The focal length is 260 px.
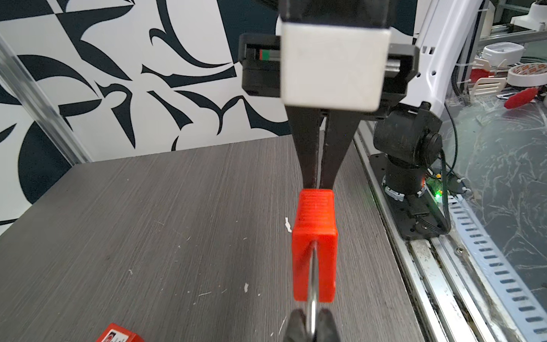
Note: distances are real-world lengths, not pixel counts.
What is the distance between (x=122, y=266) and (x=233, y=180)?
0.751 ft

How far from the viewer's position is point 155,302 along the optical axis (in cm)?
36.9

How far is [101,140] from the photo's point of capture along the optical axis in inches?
29.90

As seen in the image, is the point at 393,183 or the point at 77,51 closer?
the point at 393,183

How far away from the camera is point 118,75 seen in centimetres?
66.3

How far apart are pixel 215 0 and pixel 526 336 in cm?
70.7

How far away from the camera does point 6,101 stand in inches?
25.64

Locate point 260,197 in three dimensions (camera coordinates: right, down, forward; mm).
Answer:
(-19, 47, 489)

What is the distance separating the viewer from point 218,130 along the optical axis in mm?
729

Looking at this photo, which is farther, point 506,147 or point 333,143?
point 506,147

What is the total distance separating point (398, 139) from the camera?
329 mm

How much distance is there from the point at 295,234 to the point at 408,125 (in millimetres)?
279

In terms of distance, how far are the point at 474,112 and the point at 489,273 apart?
0.418 m

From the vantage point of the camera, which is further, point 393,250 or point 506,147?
point 506,147

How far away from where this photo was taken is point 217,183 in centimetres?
55.1

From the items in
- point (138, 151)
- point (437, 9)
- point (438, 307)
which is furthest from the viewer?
point (138, 151)

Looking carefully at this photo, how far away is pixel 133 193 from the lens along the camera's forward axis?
583 mm

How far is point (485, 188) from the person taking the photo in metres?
0.378

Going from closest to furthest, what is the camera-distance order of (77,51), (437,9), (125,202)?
(437,9), (125,202), (77,51)

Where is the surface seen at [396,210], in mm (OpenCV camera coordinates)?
(196, 58, 379)

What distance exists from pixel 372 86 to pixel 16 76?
840 millimetres

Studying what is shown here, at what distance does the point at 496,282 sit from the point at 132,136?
2.723 ft

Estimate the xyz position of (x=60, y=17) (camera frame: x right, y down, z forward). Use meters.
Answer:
(-0.430, -0.292, 0.602)
